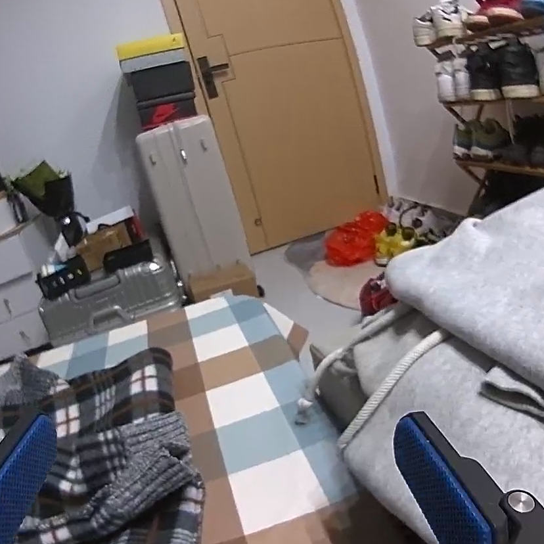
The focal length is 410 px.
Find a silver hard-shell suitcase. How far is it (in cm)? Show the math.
Position in the image: (176, 194)
Endpoints: (169, 123), (218, 268)
Apparent size = sqrt((218 - 169)^2 + (268 - 123)^2) = 153 px
Physical size: about 55.9 cm
Depth = focal length * physical size / apparent size = 410 * 55.9 / 153 = 149.8 cm
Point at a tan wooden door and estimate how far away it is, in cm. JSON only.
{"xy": [253, 37], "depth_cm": 166.0}
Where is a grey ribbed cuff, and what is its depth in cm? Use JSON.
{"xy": [150, 465], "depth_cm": 27.6}
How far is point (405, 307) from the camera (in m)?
0.264
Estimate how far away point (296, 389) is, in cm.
38.8
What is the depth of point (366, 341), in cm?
28.2
